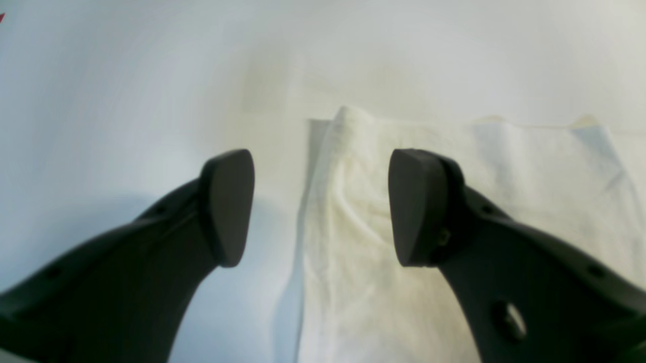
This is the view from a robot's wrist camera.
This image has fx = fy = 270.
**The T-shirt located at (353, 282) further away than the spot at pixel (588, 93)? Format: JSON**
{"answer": false}

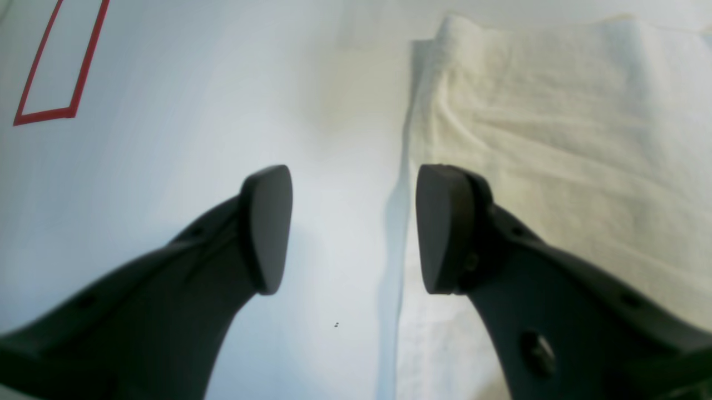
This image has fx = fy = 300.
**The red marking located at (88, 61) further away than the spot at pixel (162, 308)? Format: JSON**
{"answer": true}

